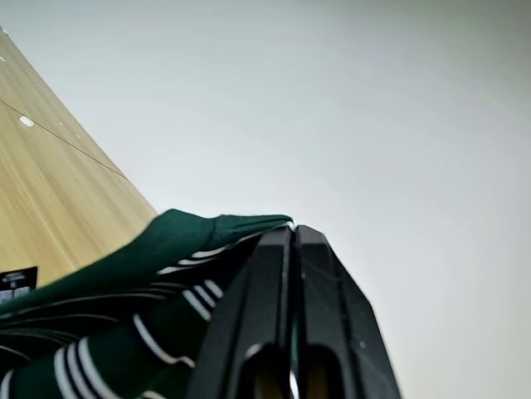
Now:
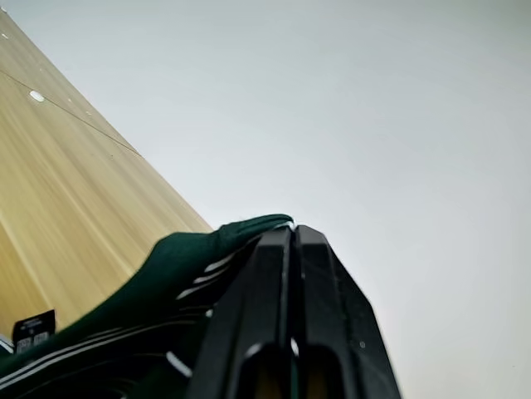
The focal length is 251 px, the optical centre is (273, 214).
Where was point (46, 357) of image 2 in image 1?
moved
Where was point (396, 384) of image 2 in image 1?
on the gripper
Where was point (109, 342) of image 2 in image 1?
moved
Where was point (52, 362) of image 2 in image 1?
moved
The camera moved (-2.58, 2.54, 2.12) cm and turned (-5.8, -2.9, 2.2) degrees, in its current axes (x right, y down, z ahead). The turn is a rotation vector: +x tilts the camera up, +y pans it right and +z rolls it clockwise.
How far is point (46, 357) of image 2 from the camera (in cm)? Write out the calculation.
Match in image 1: it moved, so can't triangulate
Depth by eye ≈ 12.5 cm
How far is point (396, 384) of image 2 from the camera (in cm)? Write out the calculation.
Match in image 1: it moves with the camera, so can't triangulate
Depth by eye ≈ 5.3 cm
